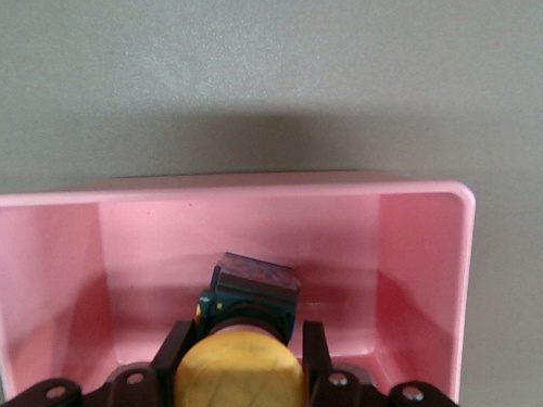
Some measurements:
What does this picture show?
A gripper with black jaws and a round part in front is positioned over an open plastic bin that holds a dark object, on a plain grey surface.
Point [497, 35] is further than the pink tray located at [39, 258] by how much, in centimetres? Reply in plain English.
Point [497, 35] is farther by 3.7 centimeters.
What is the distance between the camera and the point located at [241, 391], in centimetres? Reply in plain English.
Close to 12.3 centimeters.
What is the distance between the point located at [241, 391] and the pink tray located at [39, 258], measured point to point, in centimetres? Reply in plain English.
Straight line: 8.1 centimeters.
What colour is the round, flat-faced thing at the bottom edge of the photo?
Yellow
